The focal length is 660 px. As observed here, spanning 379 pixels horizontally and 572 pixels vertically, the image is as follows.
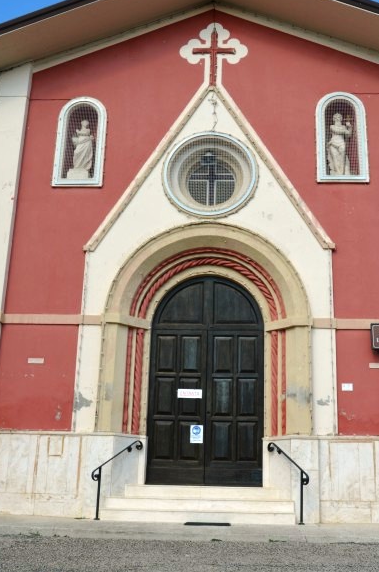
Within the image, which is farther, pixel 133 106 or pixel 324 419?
pixel 133 106

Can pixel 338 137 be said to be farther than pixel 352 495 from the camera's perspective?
Yes

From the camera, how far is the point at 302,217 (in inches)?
418

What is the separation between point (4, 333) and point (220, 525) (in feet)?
14.8

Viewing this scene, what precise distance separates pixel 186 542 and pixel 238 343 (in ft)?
13.3

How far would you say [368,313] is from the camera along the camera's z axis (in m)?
10.1

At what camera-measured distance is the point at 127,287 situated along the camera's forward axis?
1062cm

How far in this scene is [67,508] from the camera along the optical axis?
9619 millimetres

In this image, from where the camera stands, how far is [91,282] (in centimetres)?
1064

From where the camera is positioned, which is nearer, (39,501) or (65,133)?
(39,501)

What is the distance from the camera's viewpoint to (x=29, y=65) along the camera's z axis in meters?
11.8

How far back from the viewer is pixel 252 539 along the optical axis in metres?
7.58

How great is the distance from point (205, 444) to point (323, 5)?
24.5 ft

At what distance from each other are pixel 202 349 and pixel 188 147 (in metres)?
3.47

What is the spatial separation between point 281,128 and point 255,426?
5.01 m

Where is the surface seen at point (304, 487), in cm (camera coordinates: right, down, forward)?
(166, 290, 935)

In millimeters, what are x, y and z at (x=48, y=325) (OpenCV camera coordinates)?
(-2220, 626, 10507)

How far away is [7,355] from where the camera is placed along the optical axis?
10431 mm

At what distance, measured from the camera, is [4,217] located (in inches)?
433

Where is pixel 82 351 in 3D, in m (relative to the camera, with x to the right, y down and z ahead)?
(-1.66, 1.02, 10.30)

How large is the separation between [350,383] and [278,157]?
3.94 meters
